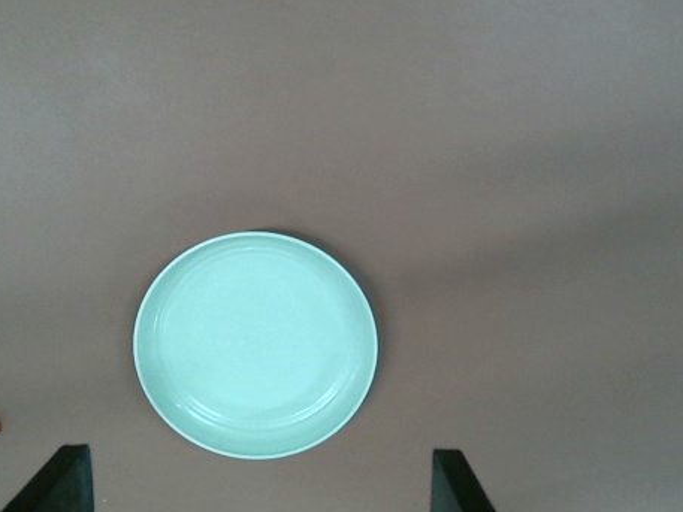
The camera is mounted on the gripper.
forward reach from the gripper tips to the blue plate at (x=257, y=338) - 32.3 cm
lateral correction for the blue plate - Left: 2.7 cm
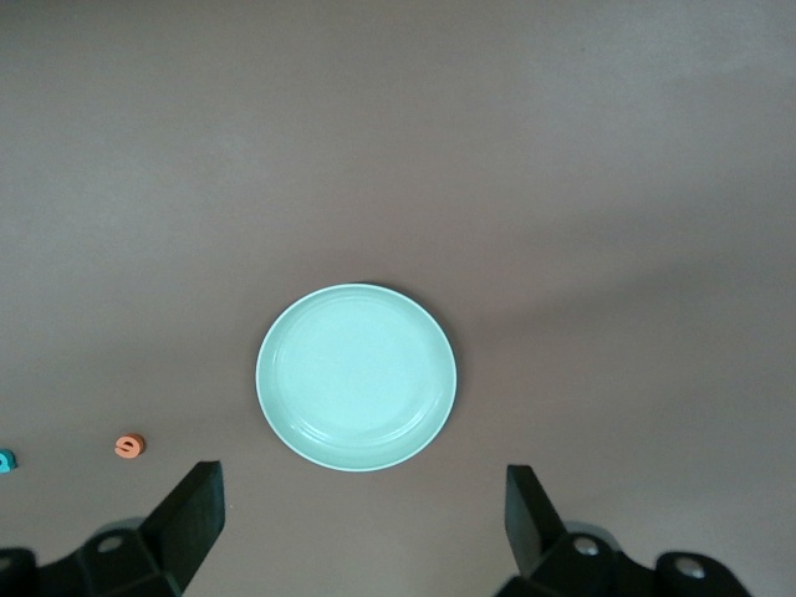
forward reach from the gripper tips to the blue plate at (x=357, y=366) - 32.8 cm
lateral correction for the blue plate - Left: 3.1 cm
